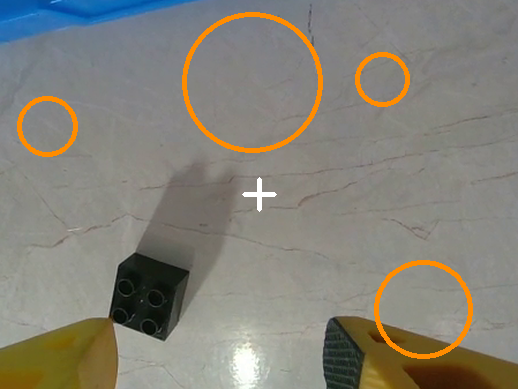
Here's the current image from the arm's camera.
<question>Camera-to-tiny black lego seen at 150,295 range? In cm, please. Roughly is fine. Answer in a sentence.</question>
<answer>Along the camera's viewing axis, the tiny black lego seen at 150,295 is 22 cm out.</answer>
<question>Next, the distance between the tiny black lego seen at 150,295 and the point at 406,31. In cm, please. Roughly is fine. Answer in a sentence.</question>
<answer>The point at 406,31 lies at a distance from the tiny black lego seen at 150,295 of about 17 cm.</answer>
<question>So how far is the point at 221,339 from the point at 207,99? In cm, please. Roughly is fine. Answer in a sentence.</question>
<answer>The distance separating the point at 221,339 and the point at 207,99 is roughly 12 cm.</answer>
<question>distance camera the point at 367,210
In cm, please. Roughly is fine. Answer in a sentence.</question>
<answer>Relative to the camera, the point at 367,210 sits at a depth of 21 cm.</answer>
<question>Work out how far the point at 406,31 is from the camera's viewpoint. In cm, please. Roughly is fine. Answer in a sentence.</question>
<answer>As far as I can tell, the point at 406,31 is 20 cm from the camera.</answer>
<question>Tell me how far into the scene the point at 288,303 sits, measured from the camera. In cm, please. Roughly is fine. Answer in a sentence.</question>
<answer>The distance from the camera to the point at 288,303 is 23 cm.</answer>
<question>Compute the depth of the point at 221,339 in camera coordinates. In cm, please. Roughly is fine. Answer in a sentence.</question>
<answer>The camera's distance to the point at 221,339 comes out to 24 cm.</answer>
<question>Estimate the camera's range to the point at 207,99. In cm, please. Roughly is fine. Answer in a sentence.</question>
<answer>As far as I can tell, the point at 207,99 is 22 cm from the camera.</answer>
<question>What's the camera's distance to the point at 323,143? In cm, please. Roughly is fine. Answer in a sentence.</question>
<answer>The range from the camera to the point at 323,143 is 21 cm.</answer>
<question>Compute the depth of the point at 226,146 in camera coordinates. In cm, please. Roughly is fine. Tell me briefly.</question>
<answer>The point at 226,146 is at a depth of 22 cm.</answer>
